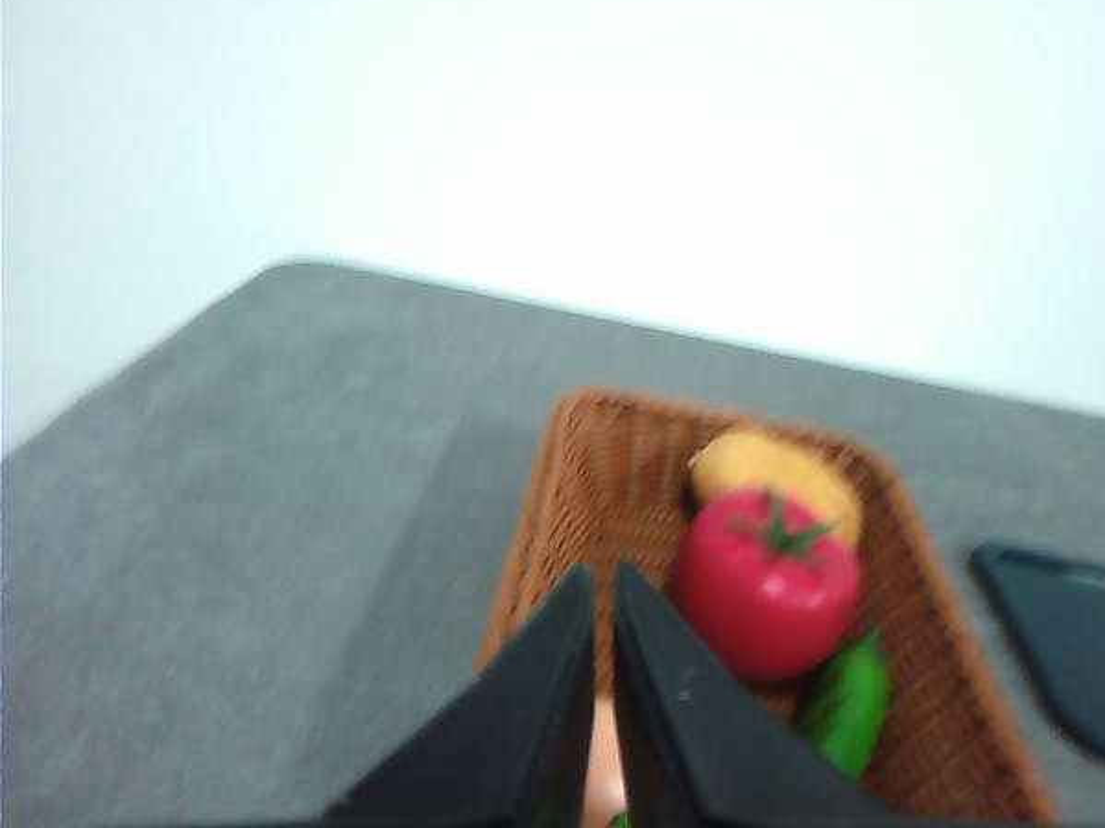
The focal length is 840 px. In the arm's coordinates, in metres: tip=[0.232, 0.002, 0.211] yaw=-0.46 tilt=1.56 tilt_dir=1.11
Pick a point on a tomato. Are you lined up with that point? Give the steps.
Tomato: at (766, 581)
Where the gripper would land if lowered vertically: below the picture
Error right in the picture ≈ 0.089 m
Error up in the picture ≈ 0.195 m
Picture right, in the arm's axes = (cos(yaw), sin(yaw)) = (cos(-0.46), sin(-0.46)) = (0.896, -0.444)
Picture up, in the arm's axes = (-sin(yaw), cos(yaw)) = (0.444, 0.896)
Move = error right × picture right + error up × picture up = 0.089 × (0.896, -0.444) + 0.195 × (0.444, 0.896) = (0.166, 0.135) m
Goal = tip + move = (0.232, 0.002) + (0.166, 0.135) = (0.398, 0.137) m
Length of the move = √(0.166² + 0.135²) = 0.214 m
Lined up (within 0.02 m)? 0.214 ≥ 0.02, so no
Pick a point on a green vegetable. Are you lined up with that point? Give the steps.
Green vegetable: at (847, 703)
Where the gripper would land if lowered vertically: below the picture
Error right in the picture ≈ 0.124 m
Error up in the picture ≈ 0.164 m
Picture right, in the arm's axes = (cos(yaw), sin(yaw)) = (cos(-0.46), sin(-0.46)) = (0.896, -0.444)
Picture up, in the arm's axes = (-sin(yaw), cos(yaw)) = (0.444, 0.896)
Move = error right × picture right + error up × picture up = 0.124 × (0.896, -0.444) + 0.164 × (0.444, 0.896) = (0.184, 0.092) m
Goal = tip + move = (0.232, 0.002) + (0.184, 0.092) = (0.416, 0.094) m
Length of the move = √(0.184² + 0.092²) = 0.206 m
Lined up (within 0.02 m)? 0.206 ≥ 0.02, so no
